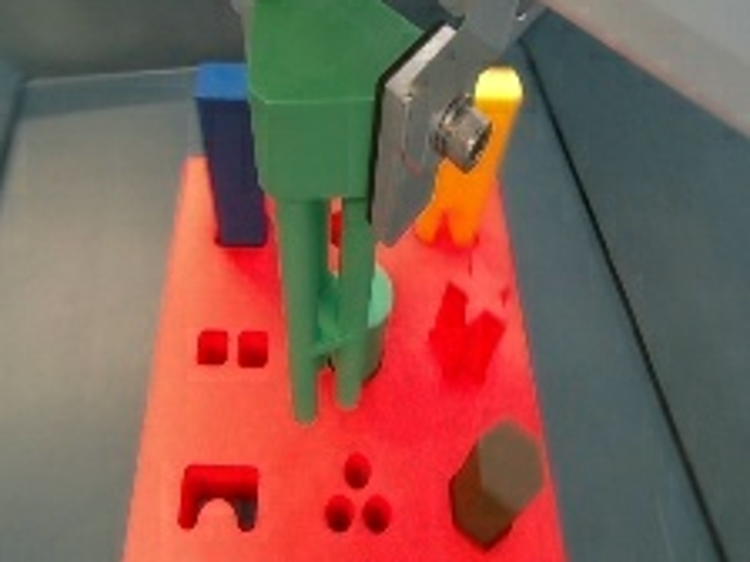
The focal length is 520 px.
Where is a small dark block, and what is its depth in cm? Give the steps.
Pixel: (500, 480)
Edge pixels: (460, 525), (530, 440)
Size in the image = √((530 - 460)² + (525 - 440)²) = 110 px
True size ≈ 5.2 cm
Distance from the camera = focal length · true size / size in the image = 520 · 5.2 / 110 = 24.6 cm
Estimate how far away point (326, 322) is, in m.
0.205
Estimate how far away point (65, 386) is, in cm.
36.0
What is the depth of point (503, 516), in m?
0.241
